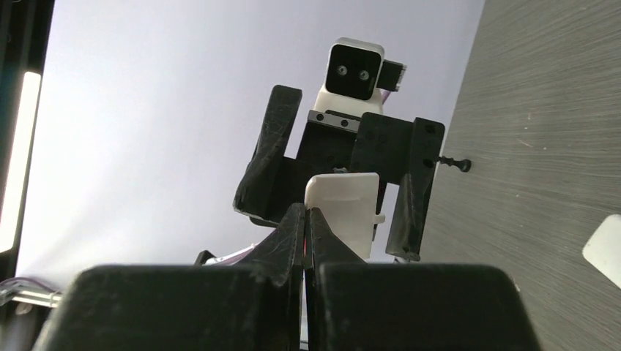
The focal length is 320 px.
(1) Is the spot at <497, 55> or the spot at <135, 201> the nearer one?
Solution: The spot at <497, 55> is nearer the lens.
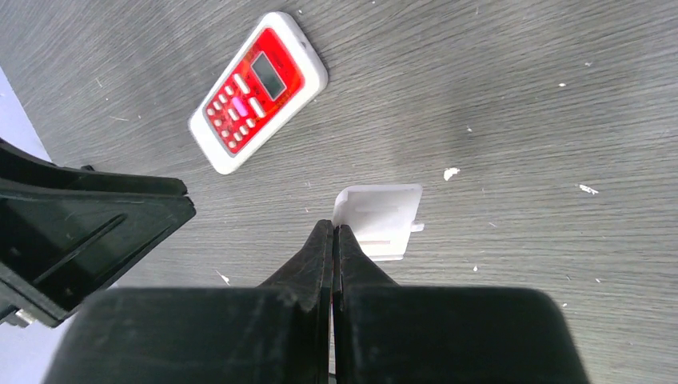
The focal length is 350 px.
(2) Is the spot at <548, 46> or the spot at <161, 94> the nearer one?
Solution: The spot at <548, 46> is nearer the lens.
